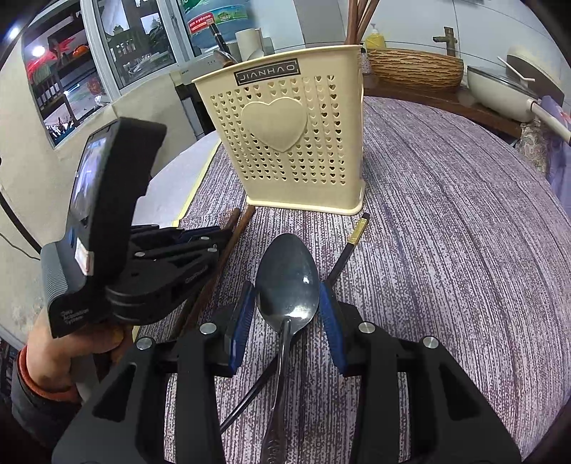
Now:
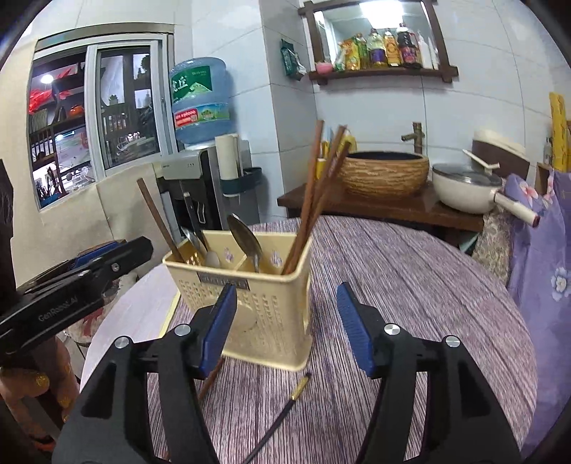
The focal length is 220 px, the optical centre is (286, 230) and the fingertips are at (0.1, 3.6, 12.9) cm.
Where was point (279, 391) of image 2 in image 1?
[331, 238]
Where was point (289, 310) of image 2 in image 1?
[349, 97]
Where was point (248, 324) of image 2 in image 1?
[296, 134]
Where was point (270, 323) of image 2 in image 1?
[324, 123]
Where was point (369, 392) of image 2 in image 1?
[440, 241]
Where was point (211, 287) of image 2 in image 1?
[250, 88]
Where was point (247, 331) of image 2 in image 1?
[293, 148]
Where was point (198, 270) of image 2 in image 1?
[235, 68]
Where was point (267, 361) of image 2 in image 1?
[314, 205]
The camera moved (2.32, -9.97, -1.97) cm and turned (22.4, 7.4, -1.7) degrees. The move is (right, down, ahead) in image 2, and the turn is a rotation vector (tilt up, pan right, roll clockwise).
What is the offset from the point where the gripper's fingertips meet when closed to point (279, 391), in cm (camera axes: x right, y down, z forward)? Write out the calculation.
In image 1: (331, 238)
Lens distortion: too large to triangulate
Depth ≈ 20.0 cm
Right of the camera ≈ -0.8 cm
Down from the camera ≈ 18.1 cm
Offset = (right, down, depth) - fingertips = (-0.8, 18.1, 20.0) - (0.1, 3.6, 12.9) = (-0.9, 14.5, 7.1) cm
Is that point where the fingertips would close? no
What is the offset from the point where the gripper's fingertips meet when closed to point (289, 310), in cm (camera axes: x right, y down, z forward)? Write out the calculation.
In image 1: (349, 97)
Lens distortion: too large to triangulate
Depth ≈ 17.2 cm
Right of the camera ≈ 0.3 cm
Down from the camera ≈ 6.5 cm
Offset = (right, down, depth) - fingertips = (0.3, 6.5, 17.2) - (0.1, 3.6, 12.9) = (0.2, 2.9, 4.3) cm
Is that point where the fingertips would close? no
